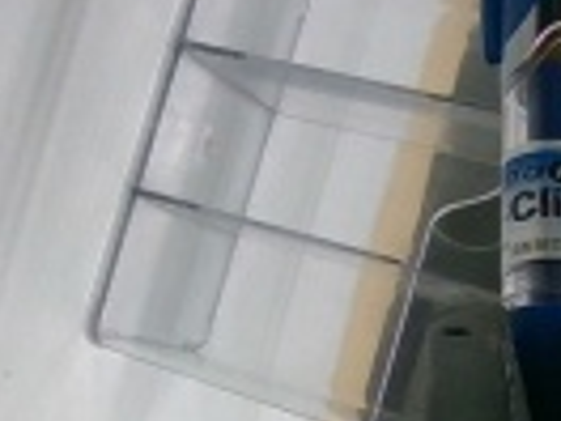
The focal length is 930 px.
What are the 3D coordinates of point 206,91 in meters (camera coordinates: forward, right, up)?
(0.277, -0.019, 0.033)

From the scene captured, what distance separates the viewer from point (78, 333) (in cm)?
25.9

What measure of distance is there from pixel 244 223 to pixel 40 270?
50 mm

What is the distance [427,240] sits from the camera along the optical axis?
0.221 meters

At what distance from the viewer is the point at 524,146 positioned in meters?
0.094

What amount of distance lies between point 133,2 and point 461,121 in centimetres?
8.9

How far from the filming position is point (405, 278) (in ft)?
0.725

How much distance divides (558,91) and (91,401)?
20.2 centimetres

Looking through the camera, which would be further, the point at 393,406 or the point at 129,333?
the point at 129,333

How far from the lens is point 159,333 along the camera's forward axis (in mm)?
255

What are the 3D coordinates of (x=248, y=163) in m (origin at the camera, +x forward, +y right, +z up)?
(0.303, -0.008, 0.014)

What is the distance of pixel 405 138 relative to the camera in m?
0.229

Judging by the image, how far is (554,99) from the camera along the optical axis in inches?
3.73

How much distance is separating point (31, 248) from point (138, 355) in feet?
0.133

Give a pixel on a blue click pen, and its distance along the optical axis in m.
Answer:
[550, 248], 0.092 m

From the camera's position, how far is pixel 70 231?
9.77 inches

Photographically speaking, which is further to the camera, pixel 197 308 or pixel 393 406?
pixel 197 308
